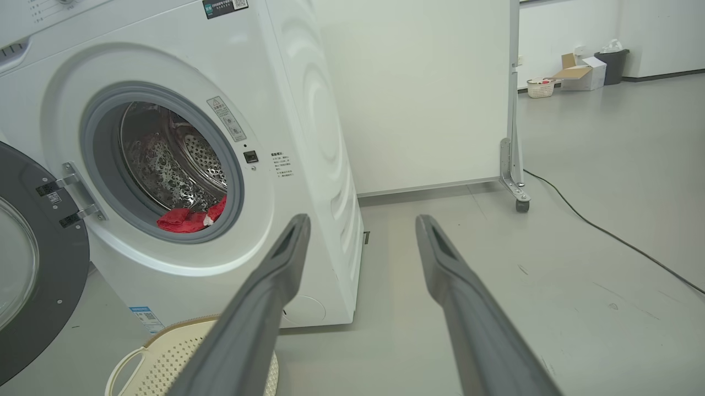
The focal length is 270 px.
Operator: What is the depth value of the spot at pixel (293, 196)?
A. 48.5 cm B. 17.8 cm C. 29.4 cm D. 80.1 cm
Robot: A
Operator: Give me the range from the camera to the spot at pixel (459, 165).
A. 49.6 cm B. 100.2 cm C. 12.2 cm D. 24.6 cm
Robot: B
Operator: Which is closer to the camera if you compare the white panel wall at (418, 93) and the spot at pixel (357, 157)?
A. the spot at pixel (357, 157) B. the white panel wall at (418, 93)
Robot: B
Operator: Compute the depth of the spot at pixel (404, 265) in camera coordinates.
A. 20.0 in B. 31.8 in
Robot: B
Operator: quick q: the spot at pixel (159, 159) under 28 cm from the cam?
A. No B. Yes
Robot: A
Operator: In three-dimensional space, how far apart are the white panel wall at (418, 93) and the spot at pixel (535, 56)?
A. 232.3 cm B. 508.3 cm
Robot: A
